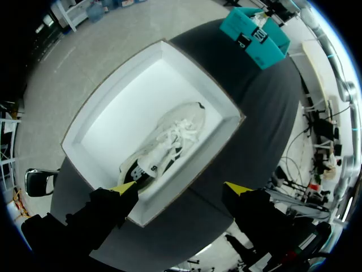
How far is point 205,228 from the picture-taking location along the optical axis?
14.58 inches

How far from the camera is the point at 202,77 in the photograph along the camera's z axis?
0.266m

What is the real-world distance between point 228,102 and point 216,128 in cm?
10.1

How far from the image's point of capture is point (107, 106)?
0.293 metres

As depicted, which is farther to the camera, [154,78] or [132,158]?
[154,78]

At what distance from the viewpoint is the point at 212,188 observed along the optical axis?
365 mm

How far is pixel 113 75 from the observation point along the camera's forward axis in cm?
20.9

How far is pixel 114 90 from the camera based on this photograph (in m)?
0.262

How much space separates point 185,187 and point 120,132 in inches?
8.80

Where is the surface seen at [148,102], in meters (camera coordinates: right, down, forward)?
(-0.092, -0.103, 0.317)

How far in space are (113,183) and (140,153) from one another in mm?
162

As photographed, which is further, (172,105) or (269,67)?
(269,67)

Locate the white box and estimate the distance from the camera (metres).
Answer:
[203,162], 0.262 metres

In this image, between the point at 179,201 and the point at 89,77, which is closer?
the point at 179,201

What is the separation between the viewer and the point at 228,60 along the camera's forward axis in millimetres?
361

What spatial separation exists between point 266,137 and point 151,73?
0.499m

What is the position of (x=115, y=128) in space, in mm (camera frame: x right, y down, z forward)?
(-184, -30, 301)

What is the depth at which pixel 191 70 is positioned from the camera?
0.888ft
